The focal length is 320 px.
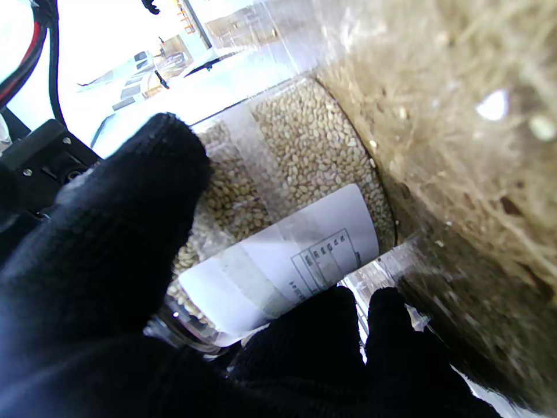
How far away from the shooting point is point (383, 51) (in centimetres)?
6.5

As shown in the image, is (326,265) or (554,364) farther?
(326,265)

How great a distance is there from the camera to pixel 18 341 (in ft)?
0.180

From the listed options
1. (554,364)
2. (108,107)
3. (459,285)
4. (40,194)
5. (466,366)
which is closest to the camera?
(554,364)

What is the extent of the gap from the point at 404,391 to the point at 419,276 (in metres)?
0.045

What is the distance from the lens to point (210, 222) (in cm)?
9.3

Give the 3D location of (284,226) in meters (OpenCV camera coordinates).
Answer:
(0.002, 0.005, 0.094)

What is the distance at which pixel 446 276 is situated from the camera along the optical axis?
88 millimetres

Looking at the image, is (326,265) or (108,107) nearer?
(326,265)

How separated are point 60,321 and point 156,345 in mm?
15

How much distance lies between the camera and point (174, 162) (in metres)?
0.077

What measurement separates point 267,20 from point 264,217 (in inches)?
4.11

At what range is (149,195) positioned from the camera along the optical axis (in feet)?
0.229

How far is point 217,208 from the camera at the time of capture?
9.3cm

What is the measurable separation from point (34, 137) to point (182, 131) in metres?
0.176

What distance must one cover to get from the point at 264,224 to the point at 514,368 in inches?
3.01

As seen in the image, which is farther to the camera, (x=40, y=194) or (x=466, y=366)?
(x=40, y=194)

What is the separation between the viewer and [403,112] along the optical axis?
68 mm

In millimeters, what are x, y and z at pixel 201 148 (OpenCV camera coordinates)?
(-19, -15, 85)

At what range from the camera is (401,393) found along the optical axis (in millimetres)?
79

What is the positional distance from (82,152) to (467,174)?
234 millimetres

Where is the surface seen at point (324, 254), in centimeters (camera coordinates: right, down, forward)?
(1.5, 1.4, 9.9)

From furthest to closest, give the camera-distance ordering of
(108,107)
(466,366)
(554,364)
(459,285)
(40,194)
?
1. (108,107)
2. (40,194)
3. (466,366)
4. (459,285)
5. (554,364)
